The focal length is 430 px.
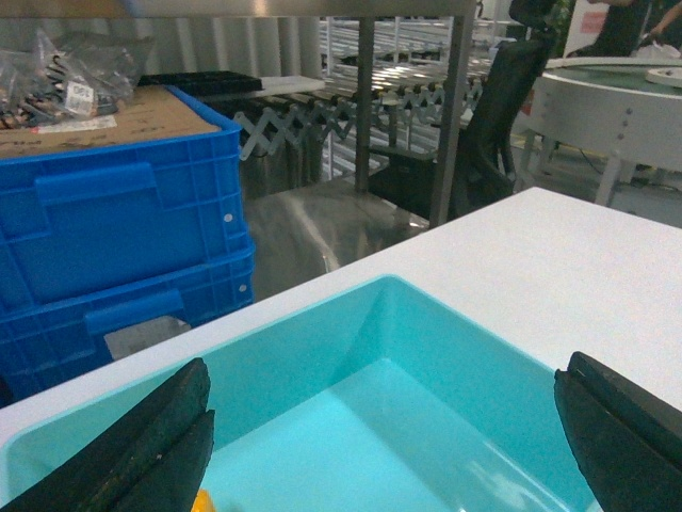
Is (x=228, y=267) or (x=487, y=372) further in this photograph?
(x=228, y=267)

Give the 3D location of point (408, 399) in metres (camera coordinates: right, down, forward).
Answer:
(0.054, 0.124, 0.405)

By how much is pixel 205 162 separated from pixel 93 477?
1.520 ft

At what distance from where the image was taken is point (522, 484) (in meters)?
0.333

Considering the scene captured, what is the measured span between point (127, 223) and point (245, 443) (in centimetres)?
27.5

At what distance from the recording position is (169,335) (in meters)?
0.553

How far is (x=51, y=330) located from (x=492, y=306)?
1.711 ft

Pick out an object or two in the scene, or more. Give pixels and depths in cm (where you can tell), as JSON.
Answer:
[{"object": "blue box", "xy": [320, 352], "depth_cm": 38.9}, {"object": "orange brick", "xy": [199, 501]}]

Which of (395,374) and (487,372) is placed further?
(395,374)

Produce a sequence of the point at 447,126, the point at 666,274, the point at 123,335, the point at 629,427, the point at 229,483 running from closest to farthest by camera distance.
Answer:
the point at 629,427 → the point at 229,483 → the point at 123,335 → the point at 666,274 → the point at 447,126

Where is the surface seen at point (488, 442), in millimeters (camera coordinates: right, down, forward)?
(117, 149, 365)

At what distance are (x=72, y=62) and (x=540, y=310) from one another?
0.729 m

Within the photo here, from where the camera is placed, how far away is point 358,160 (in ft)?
4.952

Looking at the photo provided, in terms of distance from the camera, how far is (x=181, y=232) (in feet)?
1.682

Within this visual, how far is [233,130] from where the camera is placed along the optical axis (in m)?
0.504

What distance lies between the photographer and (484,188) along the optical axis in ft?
4.950

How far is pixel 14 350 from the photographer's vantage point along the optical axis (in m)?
0.469

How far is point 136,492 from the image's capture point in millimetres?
77
